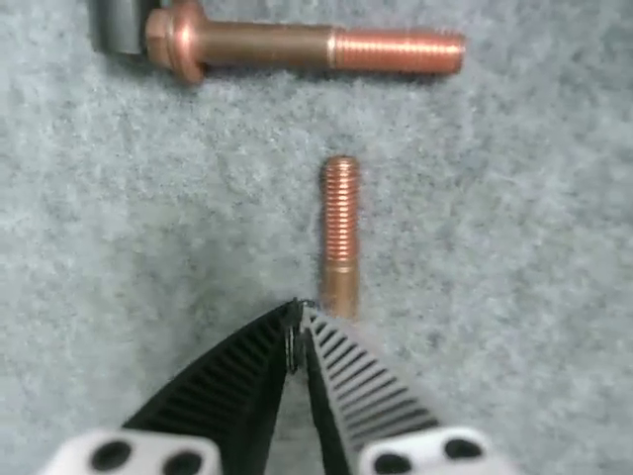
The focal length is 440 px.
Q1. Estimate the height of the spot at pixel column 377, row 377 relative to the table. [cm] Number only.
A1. 3.6

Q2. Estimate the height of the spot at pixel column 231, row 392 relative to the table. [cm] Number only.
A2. 4.8

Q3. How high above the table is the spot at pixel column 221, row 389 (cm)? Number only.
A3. 4.8

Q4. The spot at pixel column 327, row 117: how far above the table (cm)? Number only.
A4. 0.0

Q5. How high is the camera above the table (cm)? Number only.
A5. 11.5

